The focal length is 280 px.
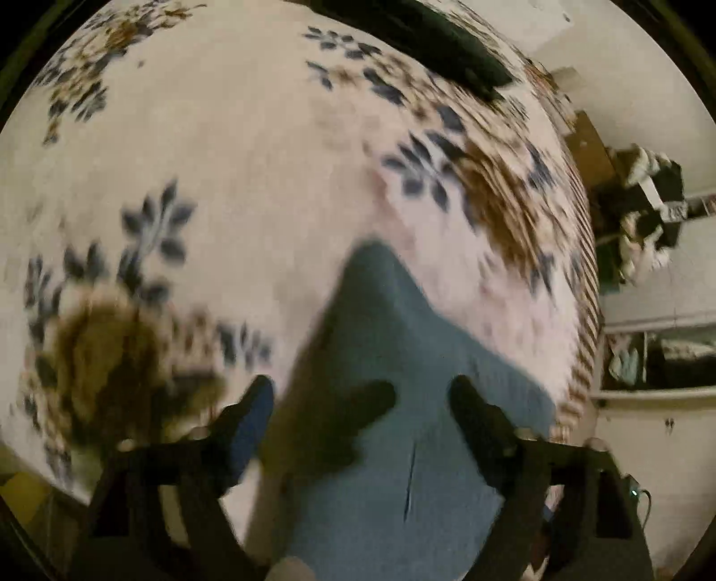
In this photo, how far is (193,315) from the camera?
0.145 m

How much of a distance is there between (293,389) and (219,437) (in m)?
0.104

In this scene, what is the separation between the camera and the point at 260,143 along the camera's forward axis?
164 millimetres

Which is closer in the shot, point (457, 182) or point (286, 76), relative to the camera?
point (286, 76)

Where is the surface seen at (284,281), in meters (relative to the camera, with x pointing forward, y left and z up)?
(0.169, 0.048, 0.014)

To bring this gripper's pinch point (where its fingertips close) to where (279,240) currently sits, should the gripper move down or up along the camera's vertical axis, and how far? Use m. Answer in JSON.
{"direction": "up", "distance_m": 0.076}

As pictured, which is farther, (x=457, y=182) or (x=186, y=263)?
(x=457, y=182)

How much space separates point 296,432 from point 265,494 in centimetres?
5.7

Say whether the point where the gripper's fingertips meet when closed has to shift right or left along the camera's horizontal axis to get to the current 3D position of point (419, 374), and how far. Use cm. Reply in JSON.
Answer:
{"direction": "right", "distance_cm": 3.7}

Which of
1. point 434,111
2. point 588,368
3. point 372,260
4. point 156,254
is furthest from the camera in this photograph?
point 588,368

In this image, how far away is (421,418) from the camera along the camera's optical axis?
16.1 centimetres

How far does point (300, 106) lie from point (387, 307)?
0.178 meters

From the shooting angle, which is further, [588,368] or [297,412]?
[588,368]

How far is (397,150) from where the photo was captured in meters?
0.217

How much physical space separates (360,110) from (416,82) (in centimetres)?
12.2

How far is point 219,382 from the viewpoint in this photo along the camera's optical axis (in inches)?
5.94

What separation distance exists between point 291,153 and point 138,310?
151mm

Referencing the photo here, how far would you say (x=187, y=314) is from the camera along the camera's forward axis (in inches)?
5.65

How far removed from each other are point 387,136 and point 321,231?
0.119 meters

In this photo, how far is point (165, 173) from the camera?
5.25 inches

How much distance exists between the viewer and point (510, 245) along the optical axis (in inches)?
10.96

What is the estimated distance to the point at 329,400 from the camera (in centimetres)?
15.3

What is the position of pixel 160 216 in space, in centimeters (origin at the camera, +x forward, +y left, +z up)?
(13.3, 12.6, 5.6)

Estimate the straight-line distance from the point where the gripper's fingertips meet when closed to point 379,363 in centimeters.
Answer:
2.6

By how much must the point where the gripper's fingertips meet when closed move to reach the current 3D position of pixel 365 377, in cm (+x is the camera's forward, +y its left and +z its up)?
(2.2, -0.3, -0.7)

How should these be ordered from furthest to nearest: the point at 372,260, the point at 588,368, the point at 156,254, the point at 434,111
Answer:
1. the point at 588,368
2. the point at 434,111
3. the point at 372,260
4. the point at 156,254

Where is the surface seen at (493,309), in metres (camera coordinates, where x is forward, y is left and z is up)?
(0.252, -0.133, -0.005)
